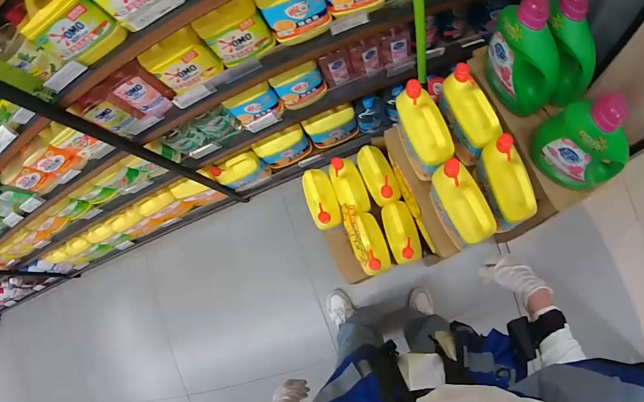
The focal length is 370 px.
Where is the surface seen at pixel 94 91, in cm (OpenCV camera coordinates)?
(-53.6, -27.4, 72.2)

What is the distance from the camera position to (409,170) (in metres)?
0.97

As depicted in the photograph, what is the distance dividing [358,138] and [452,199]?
2.798 feet

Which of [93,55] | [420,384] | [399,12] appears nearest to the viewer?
[420,384]

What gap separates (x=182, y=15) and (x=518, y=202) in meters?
0.76

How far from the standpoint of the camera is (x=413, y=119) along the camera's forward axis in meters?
0.75

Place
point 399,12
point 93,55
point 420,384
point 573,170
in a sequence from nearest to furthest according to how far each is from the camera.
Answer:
point 420,384 → point 93,55 → point 573,170 → point 399,12

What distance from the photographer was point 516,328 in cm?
47.5

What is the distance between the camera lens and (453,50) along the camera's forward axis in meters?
1.11

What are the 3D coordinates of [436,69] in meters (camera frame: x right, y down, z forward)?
(0.426, -0.487, 1.236)

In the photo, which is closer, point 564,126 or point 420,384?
point 420,384

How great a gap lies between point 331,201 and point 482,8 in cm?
79.4

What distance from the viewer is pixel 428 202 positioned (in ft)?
3.10

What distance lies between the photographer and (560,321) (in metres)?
0.46

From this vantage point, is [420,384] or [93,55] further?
[93,55]

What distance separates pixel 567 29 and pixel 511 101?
259 millimetres

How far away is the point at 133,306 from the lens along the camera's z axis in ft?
5.60

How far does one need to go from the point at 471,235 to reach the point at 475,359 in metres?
0.28

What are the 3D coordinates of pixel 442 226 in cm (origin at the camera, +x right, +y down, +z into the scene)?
(31.1, 6.1, 89.8)

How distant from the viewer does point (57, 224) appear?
4.092 feet

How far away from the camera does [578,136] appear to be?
1.947 feet

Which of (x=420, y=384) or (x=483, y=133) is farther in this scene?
(x=483, y=133)

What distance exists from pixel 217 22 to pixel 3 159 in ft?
2.23
